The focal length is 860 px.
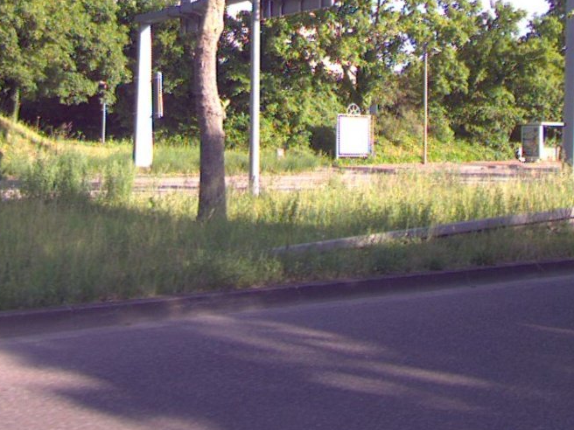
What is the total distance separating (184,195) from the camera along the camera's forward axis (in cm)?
1245

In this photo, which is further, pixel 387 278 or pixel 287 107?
pixel 287 107

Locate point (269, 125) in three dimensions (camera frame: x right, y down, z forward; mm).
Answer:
(-967, -4380, 44053)

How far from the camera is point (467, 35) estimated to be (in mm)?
54807

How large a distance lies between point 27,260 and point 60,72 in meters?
36.3

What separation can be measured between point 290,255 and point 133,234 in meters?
1.50

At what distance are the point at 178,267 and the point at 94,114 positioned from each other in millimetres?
44498

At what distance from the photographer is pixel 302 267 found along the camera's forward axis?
7.52 metres

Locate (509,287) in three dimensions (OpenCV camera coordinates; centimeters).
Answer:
(193, 59, 811)

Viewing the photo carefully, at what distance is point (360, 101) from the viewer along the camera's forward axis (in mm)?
48287

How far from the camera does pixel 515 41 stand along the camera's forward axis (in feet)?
173

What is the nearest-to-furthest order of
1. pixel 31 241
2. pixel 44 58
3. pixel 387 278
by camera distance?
pixel 31 241 < pixel 387 278 < pixel 44 58

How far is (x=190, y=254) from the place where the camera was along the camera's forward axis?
7.11 meters

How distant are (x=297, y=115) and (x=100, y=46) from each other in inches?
435

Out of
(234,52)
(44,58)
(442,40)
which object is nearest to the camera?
(44,58)

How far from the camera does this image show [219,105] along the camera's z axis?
11675mm

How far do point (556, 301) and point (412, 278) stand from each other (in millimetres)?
1171

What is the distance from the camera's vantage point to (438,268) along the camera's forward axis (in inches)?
326

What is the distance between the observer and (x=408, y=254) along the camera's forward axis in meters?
8.41

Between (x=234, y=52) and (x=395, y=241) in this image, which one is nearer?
(x=395, y=241)

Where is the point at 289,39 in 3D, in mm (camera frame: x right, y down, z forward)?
(78, -8628, 44048)

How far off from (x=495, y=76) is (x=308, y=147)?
15.5m

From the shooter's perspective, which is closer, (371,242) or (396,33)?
(371,242)
